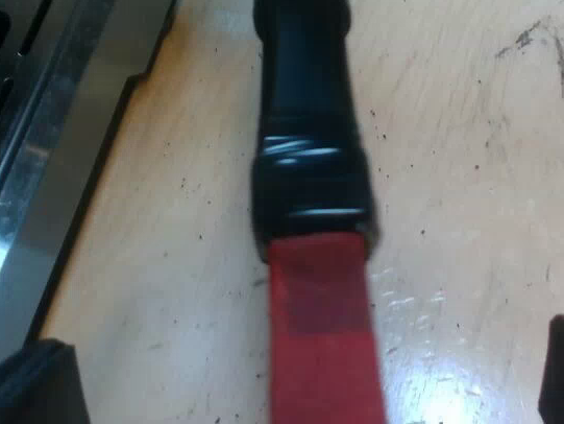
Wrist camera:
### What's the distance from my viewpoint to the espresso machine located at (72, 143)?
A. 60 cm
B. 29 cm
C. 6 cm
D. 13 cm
B. 29 cm

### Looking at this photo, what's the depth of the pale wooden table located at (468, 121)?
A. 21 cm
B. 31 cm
B. 31 cm

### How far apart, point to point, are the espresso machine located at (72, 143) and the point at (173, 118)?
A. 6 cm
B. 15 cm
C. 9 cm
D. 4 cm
A. 6 cm

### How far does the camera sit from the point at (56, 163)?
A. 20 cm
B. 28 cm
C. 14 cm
B. 28 cm

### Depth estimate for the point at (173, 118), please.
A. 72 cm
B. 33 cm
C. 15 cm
B. 33 cm

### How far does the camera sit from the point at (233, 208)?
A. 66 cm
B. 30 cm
B. 30 cm

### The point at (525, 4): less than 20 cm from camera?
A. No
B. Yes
A. No

